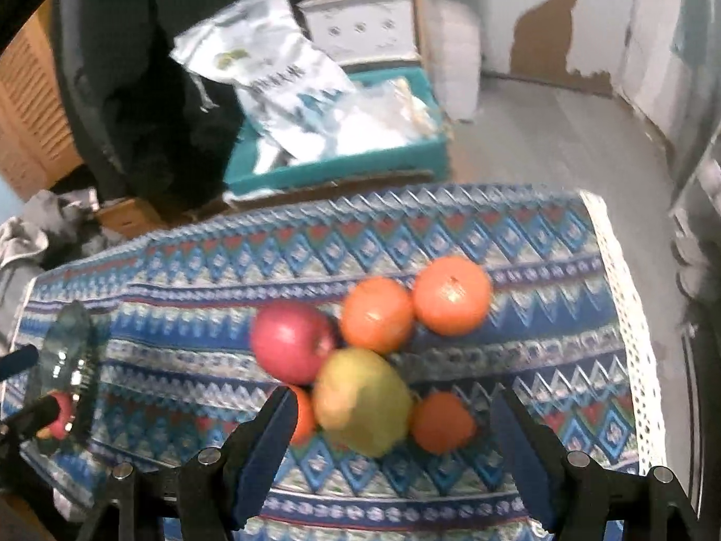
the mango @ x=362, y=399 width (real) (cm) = 7.4
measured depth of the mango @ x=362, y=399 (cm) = 21.4
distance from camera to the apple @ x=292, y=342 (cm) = 23.3
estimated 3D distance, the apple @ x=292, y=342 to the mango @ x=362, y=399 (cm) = 6.9
